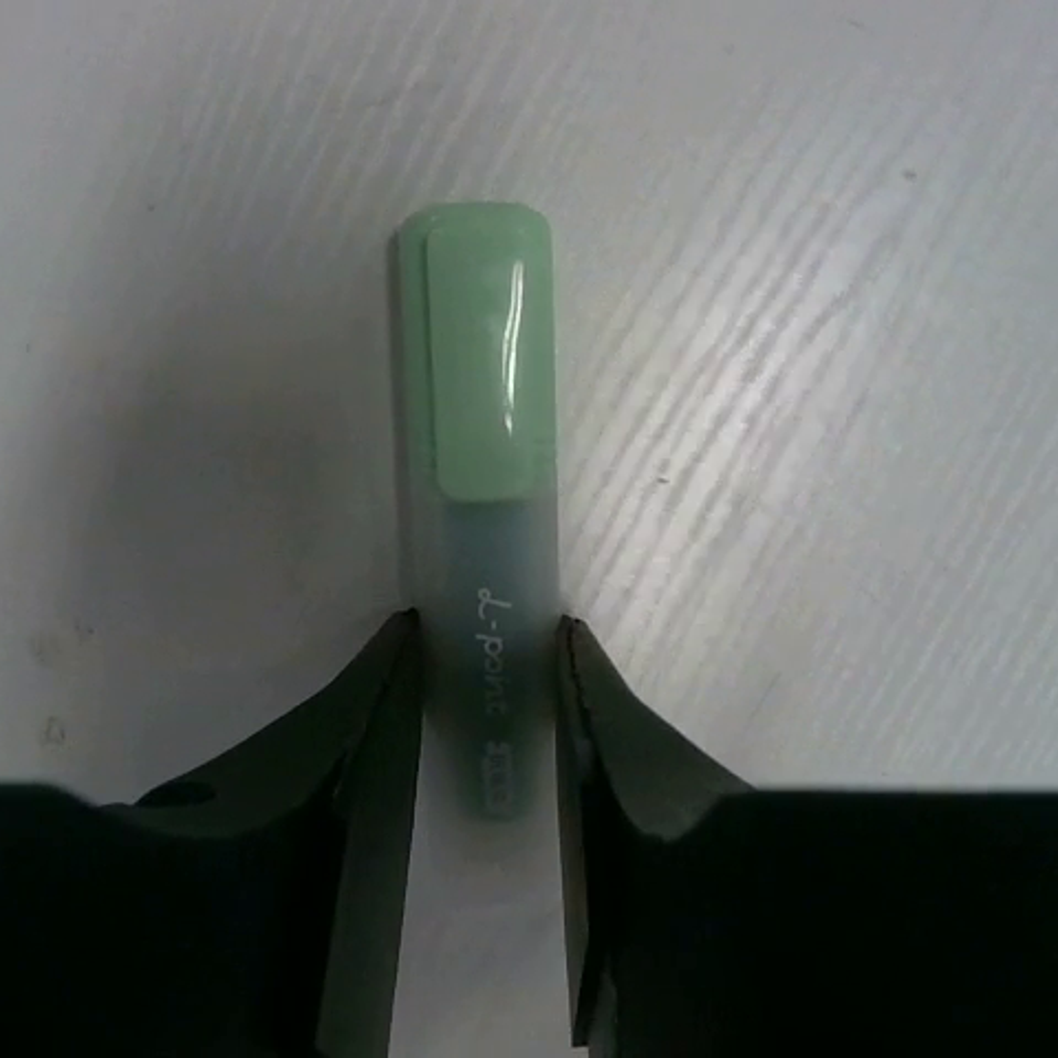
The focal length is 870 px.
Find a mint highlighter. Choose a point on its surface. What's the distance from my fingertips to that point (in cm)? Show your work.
Where the fingertips would meet: pixel (493, 638), depth ≈ 14.9 cm
Mint highlighter: pixel (472, 258), depth ≈ 13.0 cm
Forward = object depth - fingertip depth = 13.0 - 14.9 = -1.9 cm
Right of the fingertips ≈ -0.2 cm
Down from the fingertips ≈ -5.9 cm
Distance = √(forward² + right² + down²) = √((-1.9)² + (-0.2)² + (-5.9)²) = 6.2 cm
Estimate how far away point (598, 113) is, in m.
0.137
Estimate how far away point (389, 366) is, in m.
0.143
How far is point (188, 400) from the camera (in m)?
0.143
